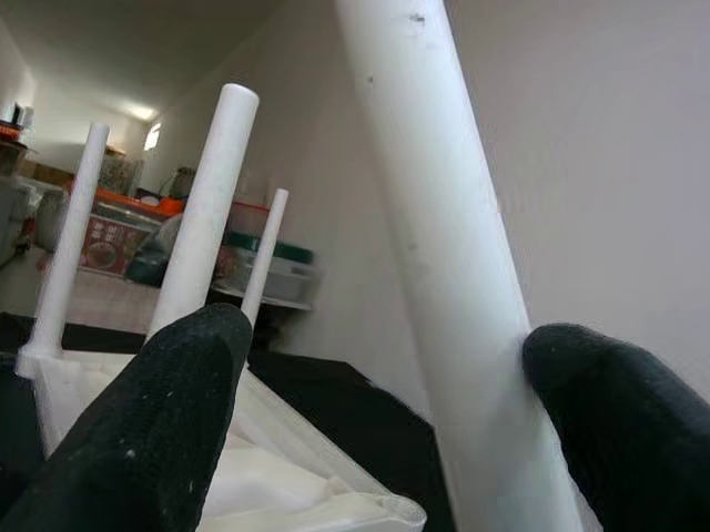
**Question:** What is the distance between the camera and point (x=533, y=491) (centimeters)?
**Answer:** Seen from the camera, point (x=533, y=491) lies at a depth of 9.1 cm.

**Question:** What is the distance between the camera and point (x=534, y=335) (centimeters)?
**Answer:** Seen from the camera, point (x=534, y=335) lies at a depth of 9.0 cm.

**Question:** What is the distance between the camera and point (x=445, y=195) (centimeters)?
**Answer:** Seen from the camera, point (x=445, y=195) lies at a depth of 9.7 cm.

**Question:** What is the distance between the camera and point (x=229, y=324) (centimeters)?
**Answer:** Seen from the camera, point (x=229, y=324) lies at a depth of 8.8 cm.

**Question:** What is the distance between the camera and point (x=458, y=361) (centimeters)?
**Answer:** Seen from the camera, point (x=458, y=361) lies at a depth of 9.6 cm.

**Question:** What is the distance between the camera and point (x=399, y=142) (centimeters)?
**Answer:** Seen from the camera, point (x=399, y=142) lies at a depth of 10.0 cm.

